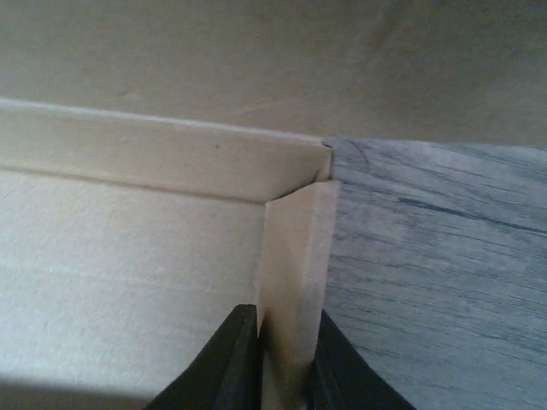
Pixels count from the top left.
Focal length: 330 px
Prompt: The spot at 434,313: less than 9.1 inches from camera? Answer yes or no.
Response: Yes

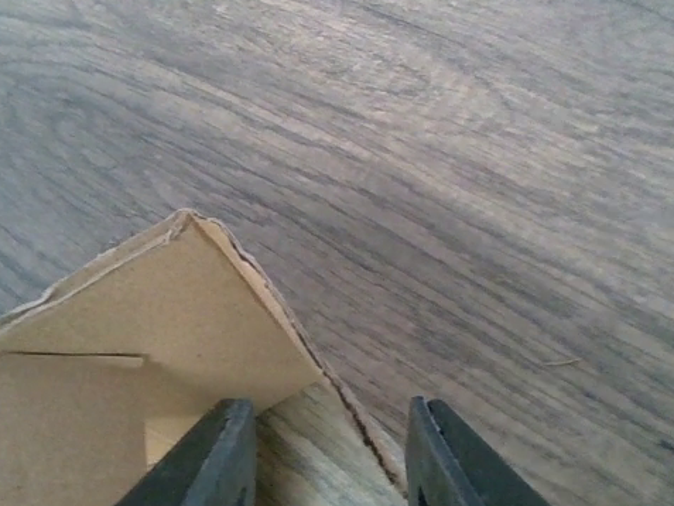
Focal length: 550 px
Prompt: The spot at 451,106: less than 5 inches from camera? Answer yes or no.
Response: No

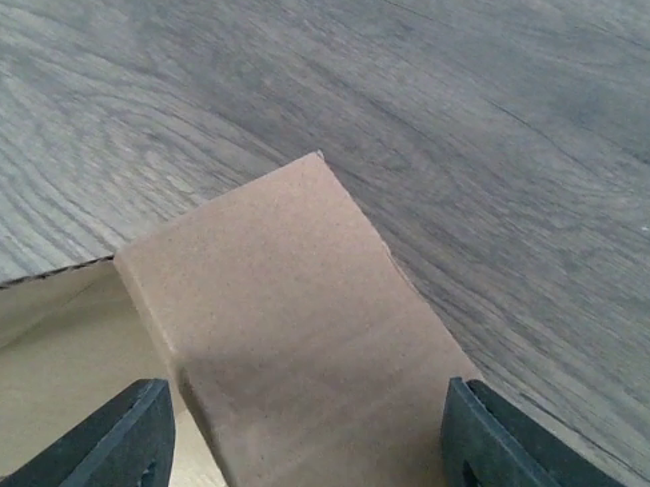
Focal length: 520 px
Prompt: The spot at 130,39: less than 7.8 inches from camera? Answer yes or no.
Response: No

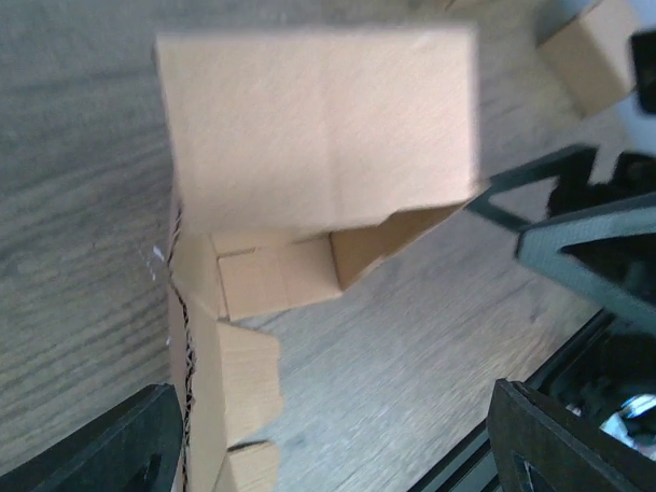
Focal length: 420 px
Prompt: The spot at 491,301: less than 30 inches from camera? Answer yes or no.
Response: Yes

